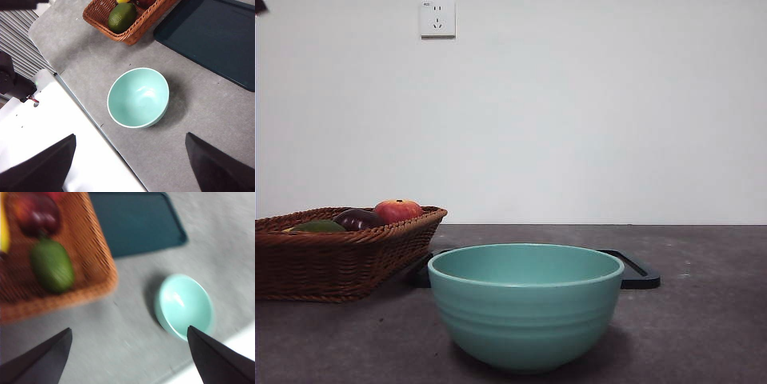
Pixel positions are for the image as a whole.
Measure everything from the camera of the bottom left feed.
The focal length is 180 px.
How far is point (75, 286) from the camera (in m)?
0.304
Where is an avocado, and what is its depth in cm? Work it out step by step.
Position in the image: (53, 264)
Opposite edges: (37, 242), (67, 289)
Span in the image = √((67 - 37)² + (289 - 242)²) = 56 px
Real span ≈ 7.8 cm
Depth = focal length · real span / span in the image = 180 · 7.8 / 56 = 25.1 cm
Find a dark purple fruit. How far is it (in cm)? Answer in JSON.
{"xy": [38, 218], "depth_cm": 26.1}
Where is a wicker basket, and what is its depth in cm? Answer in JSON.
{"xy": [96, 252], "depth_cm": 29.9}
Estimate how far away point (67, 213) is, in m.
0.336
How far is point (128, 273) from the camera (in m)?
0.371
